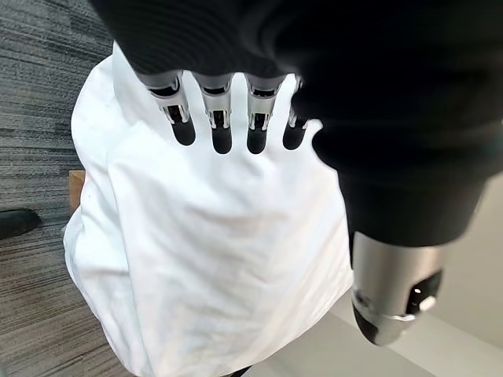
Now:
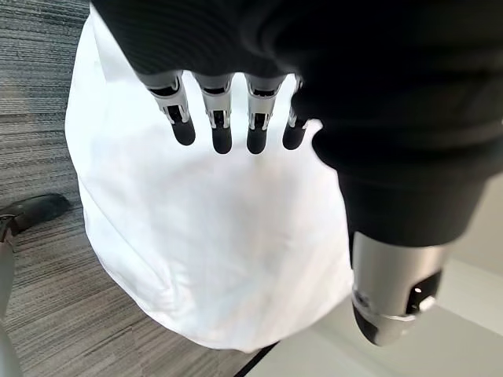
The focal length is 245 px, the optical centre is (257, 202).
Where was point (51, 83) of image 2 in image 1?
[44, 104]
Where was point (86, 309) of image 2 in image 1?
[37, 334]
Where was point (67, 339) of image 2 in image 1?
[12, 366]
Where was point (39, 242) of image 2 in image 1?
[1, 257]
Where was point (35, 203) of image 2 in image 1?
[6, 217]
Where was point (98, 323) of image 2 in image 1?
[48, 350]
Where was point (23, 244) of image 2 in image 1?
out of view
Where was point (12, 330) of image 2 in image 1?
out of view
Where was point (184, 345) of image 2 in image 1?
out of view
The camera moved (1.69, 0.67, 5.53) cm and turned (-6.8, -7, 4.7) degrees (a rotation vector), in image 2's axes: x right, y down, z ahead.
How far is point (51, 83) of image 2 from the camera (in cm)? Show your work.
Match in image 1: (44, 104)
Lens distortion: small
Corrected for the turn = (44, 104) rotated by (6.8, 7, -4.7) degrees = (75, 96)
Disparity in x = 75 - 51 = 24 px
Pixels from centre = 75 - 257 = -182 px
Depth = (focal length · move right - pixels from centre · move ahead) / disparity = (245 · 1.69 - (-182) · 5.53) / 24 = (414.05 - (-1006.46)) / 24 = 1420.51 / 24 = 59.2 cm
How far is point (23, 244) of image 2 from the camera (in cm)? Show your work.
Match in image 1: out of view, so can't triangulate
Depth ≈ 62.5 cm
